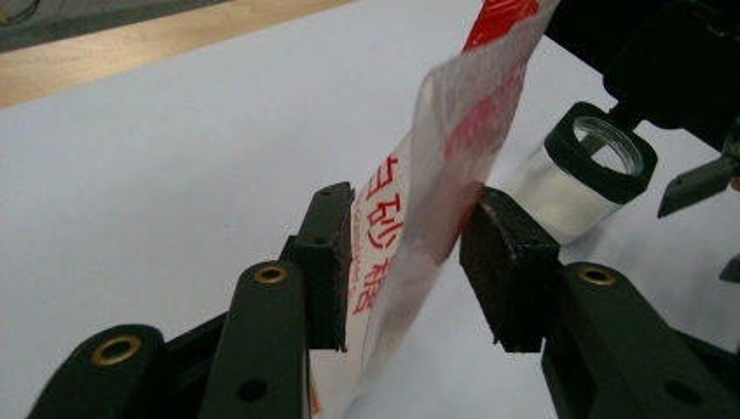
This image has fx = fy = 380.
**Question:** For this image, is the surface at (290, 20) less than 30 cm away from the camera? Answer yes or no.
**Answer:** No.

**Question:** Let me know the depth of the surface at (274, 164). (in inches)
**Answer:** 11.2 in.

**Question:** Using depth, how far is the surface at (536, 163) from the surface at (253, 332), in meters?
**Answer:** 0.273 m.

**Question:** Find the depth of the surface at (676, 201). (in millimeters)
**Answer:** 217 mm.

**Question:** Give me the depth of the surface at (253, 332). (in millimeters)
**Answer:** 59 mm.

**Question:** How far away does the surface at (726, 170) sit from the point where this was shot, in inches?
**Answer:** 8.5 in.

